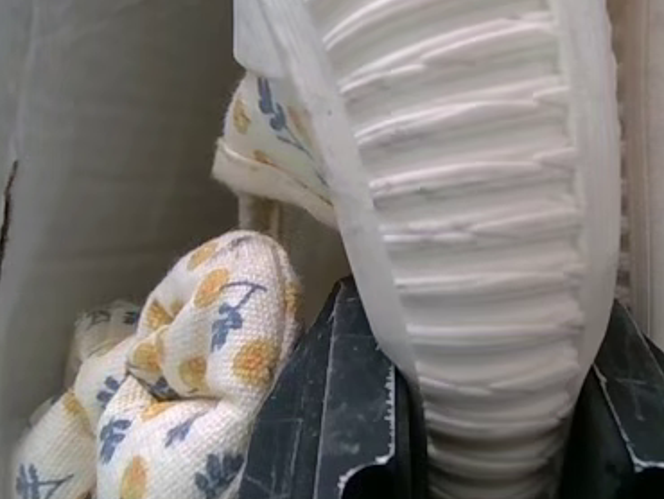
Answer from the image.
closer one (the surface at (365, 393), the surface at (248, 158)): the surface at (365, 393)
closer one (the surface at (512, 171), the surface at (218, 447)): the surface at (512, 171)
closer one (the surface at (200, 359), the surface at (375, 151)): the surface at (375, 151)
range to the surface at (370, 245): 6.2 centimetres
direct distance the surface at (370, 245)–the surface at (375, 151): 0.8 centimetres
